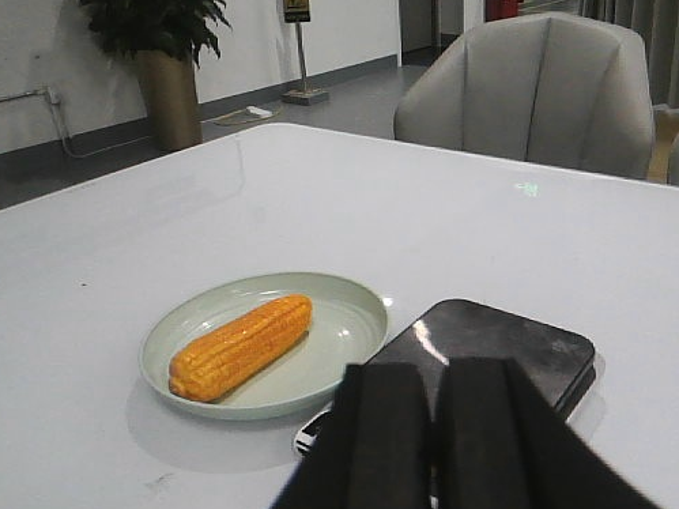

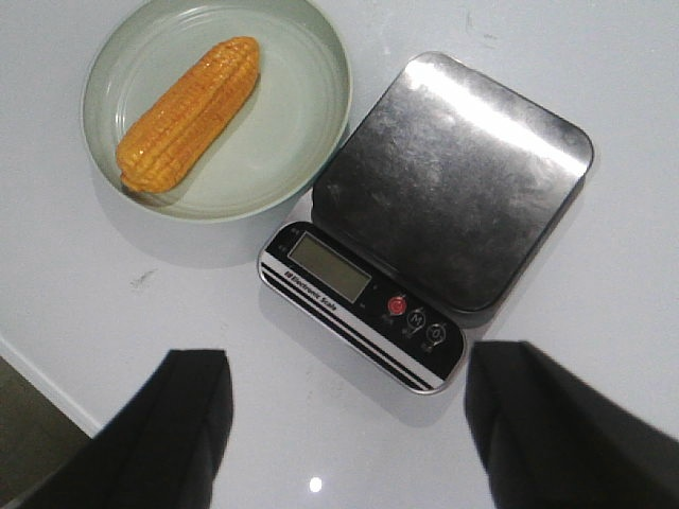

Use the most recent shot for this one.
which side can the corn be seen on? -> left
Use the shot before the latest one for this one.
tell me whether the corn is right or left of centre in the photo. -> left
